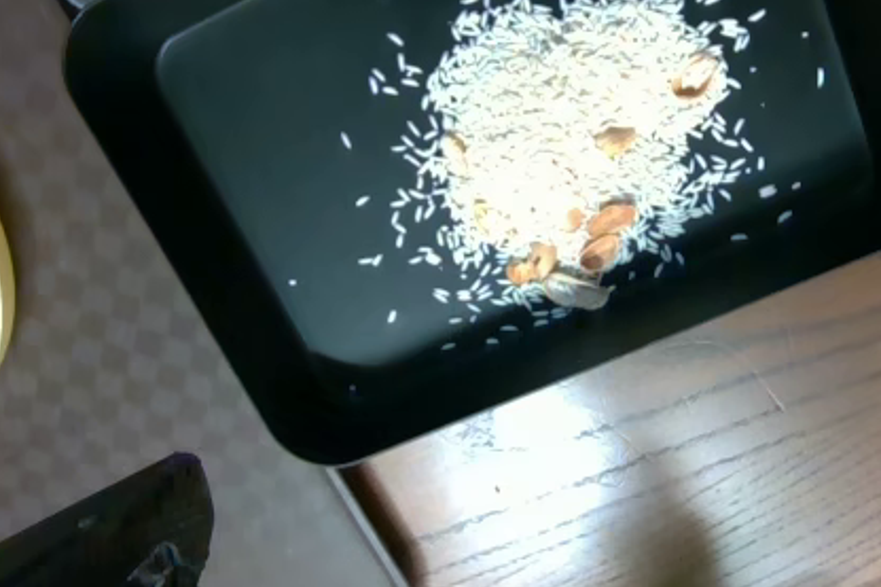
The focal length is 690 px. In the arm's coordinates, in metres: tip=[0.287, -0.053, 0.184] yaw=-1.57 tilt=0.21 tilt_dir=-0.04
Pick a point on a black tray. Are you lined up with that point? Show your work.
Black tray: pixel (223, 56)
Going straight down, the gripper lands at: (539, 248)
Gap right in the image ≈ -0.122 m
Gap up in the image ≈ 0.076 m
Image right, in the arm's axes = (cos(yaw), sin(yaw)) = (cos(-1.57), sin(-1.57)) = (0.001, -1.000)
Image up, in the arm's axes = (-sin(yaw), cos(yaw)) = (1.000, 0.001)
Move = gap right × image right + gap up × image up = -0.122 × (0.001, -1.000) + 0.076 × (1.000, 0.001) = (0.076, 0.122) m
Goal = tip + move = (0.287, -0.053) + (0.076, 0.122) = (0.363, 0.069) m
Length of the move = √(0.076² + 0.122²) = 0.144 m
Lined up (within 0.02 m)? 0.144 ≥ 0.02, so no
